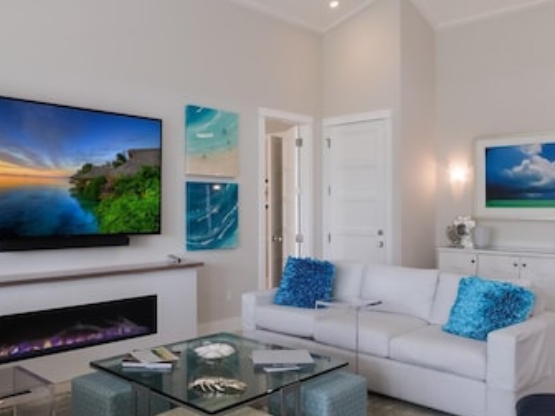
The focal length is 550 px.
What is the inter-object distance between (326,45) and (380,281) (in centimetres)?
339

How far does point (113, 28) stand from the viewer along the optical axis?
179 inches

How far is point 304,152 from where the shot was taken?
6.61 m

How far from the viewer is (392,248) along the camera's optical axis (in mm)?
6128

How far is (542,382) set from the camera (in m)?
3.51

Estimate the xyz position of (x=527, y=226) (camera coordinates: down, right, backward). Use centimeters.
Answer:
(21, 277, -638)

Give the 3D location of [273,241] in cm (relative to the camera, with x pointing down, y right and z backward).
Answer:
(46, -8, -745)

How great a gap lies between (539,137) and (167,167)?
13.3 ft

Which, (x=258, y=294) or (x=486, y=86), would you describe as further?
(x=486, y=86)

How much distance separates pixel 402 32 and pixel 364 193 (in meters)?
1.81

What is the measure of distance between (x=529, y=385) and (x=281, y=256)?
4291 millimetres

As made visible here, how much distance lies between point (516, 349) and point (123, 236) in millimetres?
3037

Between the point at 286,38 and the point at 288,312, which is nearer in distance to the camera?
the point at 288,312

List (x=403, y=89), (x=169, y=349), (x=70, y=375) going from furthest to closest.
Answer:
(x=403, y=89), (x=70, y=375), (x=169, y=349)

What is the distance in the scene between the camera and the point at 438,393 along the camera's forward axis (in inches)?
138

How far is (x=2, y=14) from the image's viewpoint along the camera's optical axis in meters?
3.81

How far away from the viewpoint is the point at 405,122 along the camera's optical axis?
20.2ft

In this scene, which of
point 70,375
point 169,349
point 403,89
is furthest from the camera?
point 403,89

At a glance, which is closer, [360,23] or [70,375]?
[70,375]

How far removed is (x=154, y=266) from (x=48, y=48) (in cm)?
195

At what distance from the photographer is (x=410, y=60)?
6.26 m

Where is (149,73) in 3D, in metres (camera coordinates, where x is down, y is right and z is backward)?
(-1.21, -1.16, -4.85)

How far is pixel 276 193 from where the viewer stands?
24.2ft
